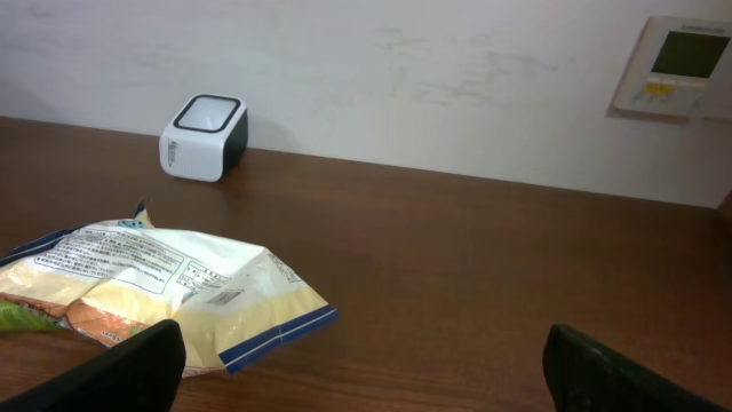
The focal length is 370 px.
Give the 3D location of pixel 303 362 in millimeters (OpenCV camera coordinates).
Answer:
(-45, 121, 285)

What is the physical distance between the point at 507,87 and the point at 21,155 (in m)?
0.712

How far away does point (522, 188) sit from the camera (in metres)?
0.608

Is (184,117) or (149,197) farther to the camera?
(184,117)

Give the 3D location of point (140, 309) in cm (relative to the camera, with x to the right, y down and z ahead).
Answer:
(-14.8, 7.0, 24.6)

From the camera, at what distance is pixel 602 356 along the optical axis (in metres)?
0.074

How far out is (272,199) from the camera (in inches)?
19.32

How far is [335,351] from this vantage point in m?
0.295

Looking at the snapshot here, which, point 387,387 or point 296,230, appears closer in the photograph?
point 387,387

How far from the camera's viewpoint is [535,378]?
11.60 inches

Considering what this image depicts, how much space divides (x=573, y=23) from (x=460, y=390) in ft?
1.632

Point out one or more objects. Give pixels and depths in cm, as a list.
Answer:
- scanner (204, 137): 49.3 cm
- wall panel (681, 63): 50.6 cm

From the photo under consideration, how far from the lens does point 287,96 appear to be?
58.9 cm

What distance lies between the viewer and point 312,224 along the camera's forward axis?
0.449 meters

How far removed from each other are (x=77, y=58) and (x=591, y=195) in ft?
2.850

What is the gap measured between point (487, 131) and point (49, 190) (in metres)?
0.608

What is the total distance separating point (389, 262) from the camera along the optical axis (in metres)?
0.403
